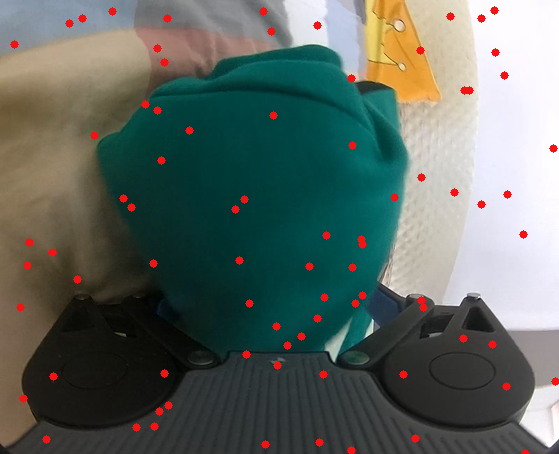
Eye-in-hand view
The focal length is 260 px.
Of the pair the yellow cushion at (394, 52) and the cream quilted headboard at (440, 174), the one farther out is the cream quilted headboard.
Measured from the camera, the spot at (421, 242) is 1156mm away.
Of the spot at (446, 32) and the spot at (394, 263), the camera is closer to the spot at (446, 32).
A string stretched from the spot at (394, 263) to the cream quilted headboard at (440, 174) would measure 512mm.
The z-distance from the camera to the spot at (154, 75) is 100mm.
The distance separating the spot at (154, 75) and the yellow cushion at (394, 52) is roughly 925mm.
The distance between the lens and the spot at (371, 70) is 714mm.
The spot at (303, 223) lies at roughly 81mm from the camera.
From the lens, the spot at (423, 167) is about 1005mm away.
